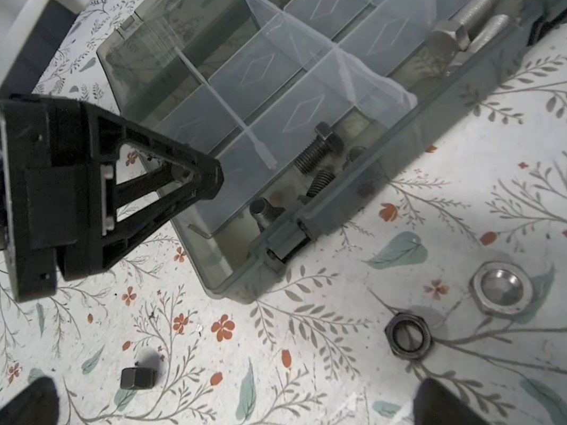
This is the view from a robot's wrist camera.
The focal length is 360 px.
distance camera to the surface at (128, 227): 6.0 in.
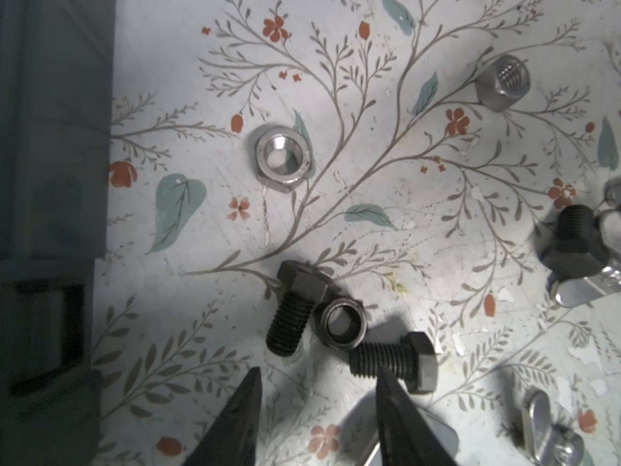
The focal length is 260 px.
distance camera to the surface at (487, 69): 5.6 in.
